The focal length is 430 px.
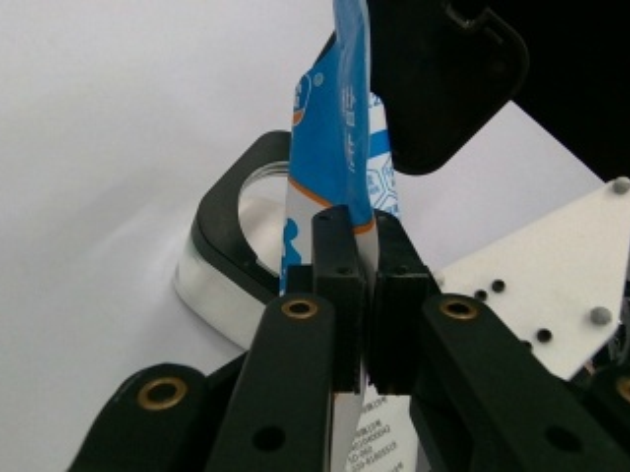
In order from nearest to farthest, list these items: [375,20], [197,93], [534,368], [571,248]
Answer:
[534,368] < [571,248] < [375,20] < [197,93]

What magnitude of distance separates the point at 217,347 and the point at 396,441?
0.115m

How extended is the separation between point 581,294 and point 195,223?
0.135 meters

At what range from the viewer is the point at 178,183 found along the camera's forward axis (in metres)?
0.255

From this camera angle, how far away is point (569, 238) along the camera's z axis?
0.479 ft

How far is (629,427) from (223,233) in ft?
0.441

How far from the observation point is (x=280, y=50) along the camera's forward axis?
0.343 meters

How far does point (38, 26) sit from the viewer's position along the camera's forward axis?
0.864ft

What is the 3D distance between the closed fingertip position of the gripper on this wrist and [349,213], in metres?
0.008

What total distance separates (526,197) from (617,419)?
374 millimetres

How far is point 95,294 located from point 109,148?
0.291ft

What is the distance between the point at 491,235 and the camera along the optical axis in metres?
0.349

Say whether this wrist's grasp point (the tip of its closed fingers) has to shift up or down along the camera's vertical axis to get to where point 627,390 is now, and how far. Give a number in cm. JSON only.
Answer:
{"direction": "down", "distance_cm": 1.9}

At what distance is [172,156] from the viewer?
262 millimetres

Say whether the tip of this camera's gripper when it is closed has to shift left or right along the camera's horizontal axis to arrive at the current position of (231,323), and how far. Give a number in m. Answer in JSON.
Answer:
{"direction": "left", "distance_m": 0.049}

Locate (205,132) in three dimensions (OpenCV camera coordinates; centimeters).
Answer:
(-7.2, -6.8, 27.9)

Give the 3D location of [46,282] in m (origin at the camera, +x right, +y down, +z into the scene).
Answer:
(-0.130, 0.022, 0.204)

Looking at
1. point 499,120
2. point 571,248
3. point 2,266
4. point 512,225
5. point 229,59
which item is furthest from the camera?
point 499,120

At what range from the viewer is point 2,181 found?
215 mm

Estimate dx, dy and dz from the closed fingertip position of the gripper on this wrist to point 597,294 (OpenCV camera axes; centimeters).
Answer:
(8.0, 1.6, 2.2)

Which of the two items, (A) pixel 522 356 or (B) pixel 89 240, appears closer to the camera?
(A) pixel 522 356

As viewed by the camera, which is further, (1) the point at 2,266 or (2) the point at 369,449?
(2) the point at 369,449

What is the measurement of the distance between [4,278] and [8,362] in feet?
0.131

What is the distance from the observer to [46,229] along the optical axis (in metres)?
0.214

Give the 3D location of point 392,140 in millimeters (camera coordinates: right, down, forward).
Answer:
(36, -44, 197)

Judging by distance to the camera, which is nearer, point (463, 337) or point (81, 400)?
point (463, 337)

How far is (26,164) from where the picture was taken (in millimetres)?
224
